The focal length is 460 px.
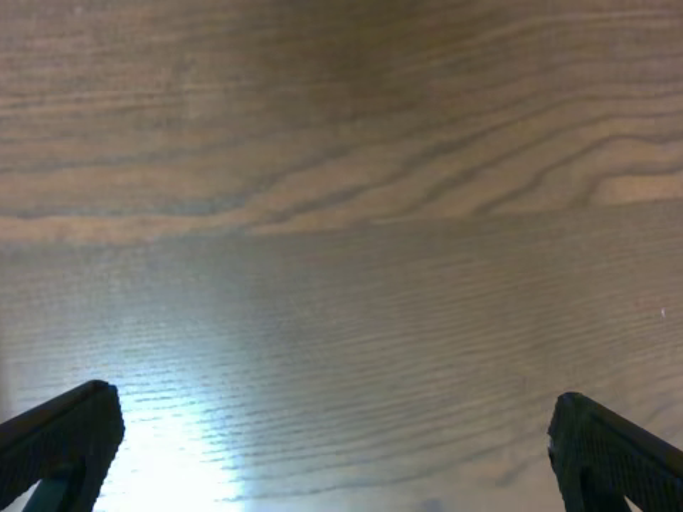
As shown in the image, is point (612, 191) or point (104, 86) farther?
point (612, 191)

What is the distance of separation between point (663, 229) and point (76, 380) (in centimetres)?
38.5

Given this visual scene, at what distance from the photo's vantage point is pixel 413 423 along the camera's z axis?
29.5 cm

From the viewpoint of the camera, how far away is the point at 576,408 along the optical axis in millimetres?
88

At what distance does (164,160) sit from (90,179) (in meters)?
0.04

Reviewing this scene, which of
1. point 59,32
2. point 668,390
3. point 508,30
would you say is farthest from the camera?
point 668,390

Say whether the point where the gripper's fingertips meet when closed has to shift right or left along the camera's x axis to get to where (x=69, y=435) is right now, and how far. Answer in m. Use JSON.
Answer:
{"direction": "left", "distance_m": 0.046}

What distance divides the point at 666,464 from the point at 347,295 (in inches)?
8.71

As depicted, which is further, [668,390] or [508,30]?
[668,390]

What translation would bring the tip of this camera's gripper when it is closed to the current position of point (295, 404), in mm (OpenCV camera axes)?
(-26, 57, 188)

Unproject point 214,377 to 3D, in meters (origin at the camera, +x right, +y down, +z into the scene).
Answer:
(-0.076, 0.073, 0.275)

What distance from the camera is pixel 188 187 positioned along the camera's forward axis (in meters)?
0.27

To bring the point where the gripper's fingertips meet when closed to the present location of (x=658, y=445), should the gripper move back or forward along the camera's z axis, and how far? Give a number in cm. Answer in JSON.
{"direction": "back", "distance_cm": 2.3}

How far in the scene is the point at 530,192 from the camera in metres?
0.30

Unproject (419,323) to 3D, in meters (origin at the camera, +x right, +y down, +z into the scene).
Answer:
(0.049, 0.042, 0.292)

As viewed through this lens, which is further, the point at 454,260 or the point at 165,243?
the point at 454,260

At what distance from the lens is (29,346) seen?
0.26 m

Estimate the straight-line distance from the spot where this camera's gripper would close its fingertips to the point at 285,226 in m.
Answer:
0.19

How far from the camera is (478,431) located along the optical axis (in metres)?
0.30

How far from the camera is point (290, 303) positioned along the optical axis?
0.28 m

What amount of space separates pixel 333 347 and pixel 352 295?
0.113 feet

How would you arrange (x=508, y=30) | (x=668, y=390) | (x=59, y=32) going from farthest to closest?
(x=668, y=390) → (x=508, y=30) → (x=59, y=32)

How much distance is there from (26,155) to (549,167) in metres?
0.32

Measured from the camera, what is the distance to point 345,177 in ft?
0.92

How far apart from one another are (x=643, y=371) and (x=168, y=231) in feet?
1.06

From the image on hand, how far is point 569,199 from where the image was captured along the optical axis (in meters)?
0.30

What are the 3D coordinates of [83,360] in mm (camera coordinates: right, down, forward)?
(-150, 61, 264)
